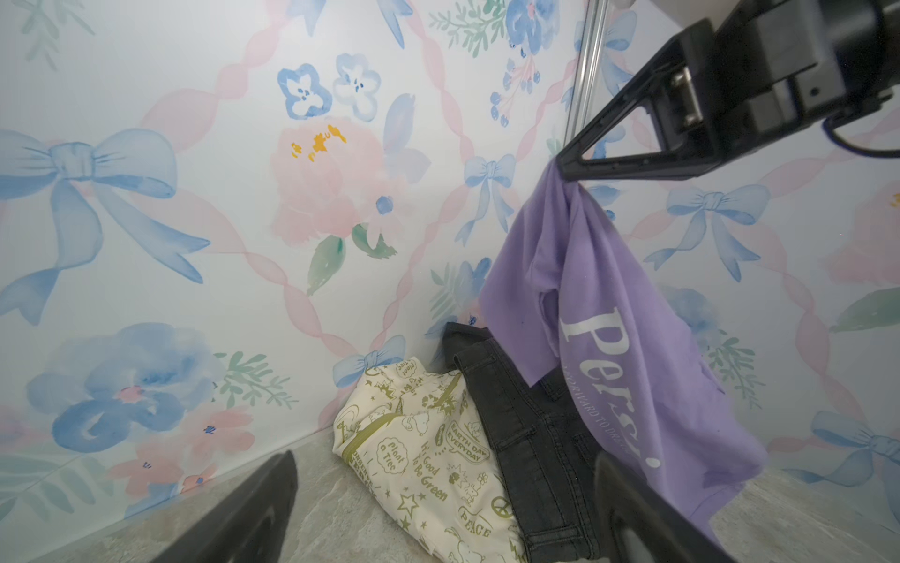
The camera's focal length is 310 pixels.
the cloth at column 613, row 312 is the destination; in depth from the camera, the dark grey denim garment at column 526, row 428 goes closer
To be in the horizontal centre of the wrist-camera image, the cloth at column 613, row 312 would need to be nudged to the left.
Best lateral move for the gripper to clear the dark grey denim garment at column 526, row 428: left.
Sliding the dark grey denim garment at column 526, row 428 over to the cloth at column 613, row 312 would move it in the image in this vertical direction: up.
